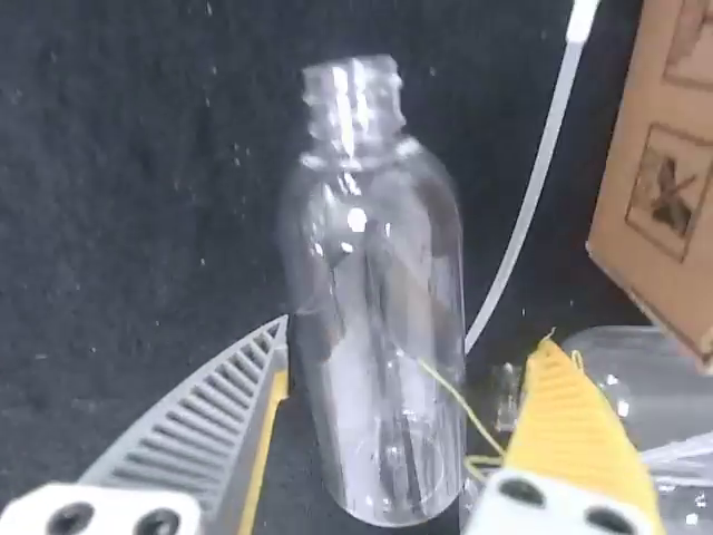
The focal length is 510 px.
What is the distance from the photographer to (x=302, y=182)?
0.128 metres

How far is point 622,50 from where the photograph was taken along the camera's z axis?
0.123m

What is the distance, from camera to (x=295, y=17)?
119mm

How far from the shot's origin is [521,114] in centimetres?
12.9

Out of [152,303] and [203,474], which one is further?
[152,303]

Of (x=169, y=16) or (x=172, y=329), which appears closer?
(x=169, y=16)

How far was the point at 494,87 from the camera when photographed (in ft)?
0.413

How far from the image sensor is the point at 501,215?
0.140 m

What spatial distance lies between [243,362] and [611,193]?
101 millimetres

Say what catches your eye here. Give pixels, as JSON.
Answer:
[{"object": "clear bottle", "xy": [373, 313]}]

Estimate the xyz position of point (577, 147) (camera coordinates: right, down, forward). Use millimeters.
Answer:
(61, -29, 132)

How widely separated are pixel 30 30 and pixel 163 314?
0.263 feet

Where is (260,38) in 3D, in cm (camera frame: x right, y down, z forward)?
(-2.0, -5.3, 12.1)

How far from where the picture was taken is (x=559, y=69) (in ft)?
0.408

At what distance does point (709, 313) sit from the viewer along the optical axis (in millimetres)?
92

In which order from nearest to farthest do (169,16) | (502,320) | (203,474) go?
1. (203,474)
2. (169,16)
3. (502,320)

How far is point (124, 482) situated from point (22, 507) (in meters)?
0.014

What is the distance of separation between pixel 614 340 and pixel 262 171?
0.369 ft
